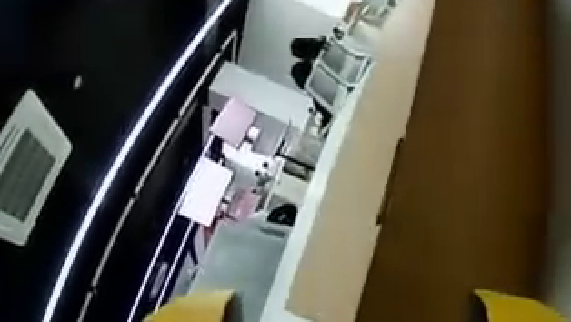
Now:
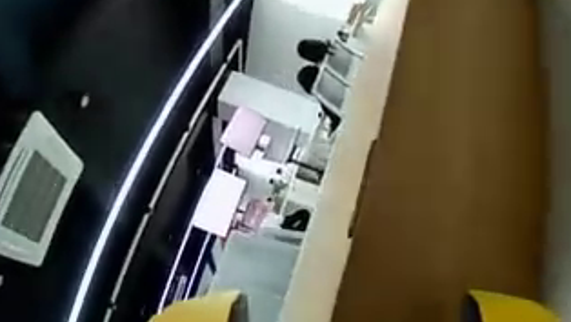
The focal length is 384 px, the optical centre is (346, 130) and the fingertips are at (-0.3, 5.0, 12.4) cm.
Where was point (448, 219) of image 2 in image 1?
[461, 211]
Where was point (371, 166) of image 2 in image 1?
[398, 162]
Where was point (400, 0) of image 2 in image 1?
[423, 10]
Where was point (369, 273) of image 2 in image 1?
[393, 253]
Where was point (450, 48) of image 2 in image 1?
[466, 56]
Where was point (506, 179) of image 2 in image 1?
[512, 180]
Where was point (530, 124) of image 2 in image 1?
[535, 131]
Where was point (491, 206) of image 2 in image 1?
[499, 204]
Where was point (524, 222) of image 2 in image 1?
[527, 222]
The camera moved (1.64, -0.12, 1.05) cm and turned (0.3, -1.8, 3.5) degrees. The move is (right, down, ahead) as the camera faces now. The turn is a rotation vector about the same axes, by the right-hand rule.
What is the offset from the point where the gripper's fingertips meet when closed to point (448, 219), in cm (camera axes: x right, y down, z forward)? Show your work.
Match in image 1: (461, 211)
Lens distortion: too large to triangulate
Estimated depth ~ 14.6 cm
Right of the camera ~ 4.0 cm
Down from the camera ~ 3.5 cm
Offset = (right, down, depth) - fingertips = (4.0, 3.5, 14.6) - (-0.3, 5.0, 12.4) = (4.3, -1.5, 2.2) cm
Is that point where the fingertips would close? no
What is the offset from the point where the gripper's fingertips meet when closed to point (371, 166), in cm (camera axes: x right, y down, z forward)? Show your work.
Match in image 1: (398, 162)
Lens distortion: small
With the camera's turn undone = (398, 162) rotated by (-0.3, 1.8, -3.5) degrees = (412, 161)
Disparity in x = 412 - 371 = 41 px
Pixels from centre = 412 - 346 = 66 px
Depth = (focal length * move right - pixels from centre * move ahead) / disparity = (384 * 1.64 - 66 * 1.05) / 41 = (629.76 - 69.3) / 41 = 560.46 / 41 = 13.7 cm
Right of the camera = (x - centre x) * depth / focal length = (371 - 346) * 13.7 / 384 = 0.9 cm
Down from the camera = (y - centre y) * depth / focal length = (166 - 130) * 13.7 / 384 = 1.3 cm
Offset = (right, down, depth) - fingertips = (0.9, 1.3, 13.7) - (-0.3, 5.0, 12.4) = (1.2, -3.7, 1.3) cm
Is that point where the fingertips would close? no
